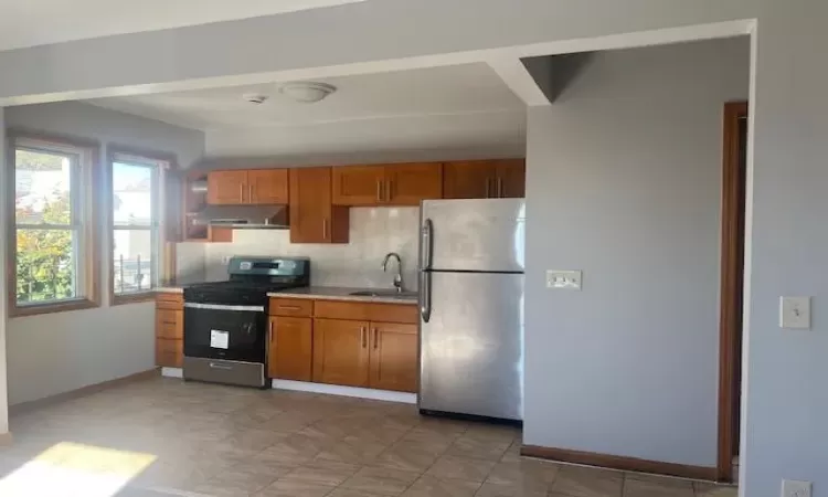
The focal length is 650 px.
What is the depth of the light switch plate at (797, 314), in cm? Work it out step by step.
Endpoints: (795, 296), (795, 329)
Physical size ≈ 11.2 cm
Size in the image = 329 - 296 = 33 px
Depth = focal length · physical size / size in the image = 650 · 11.2 / 33 = 220.6 cm
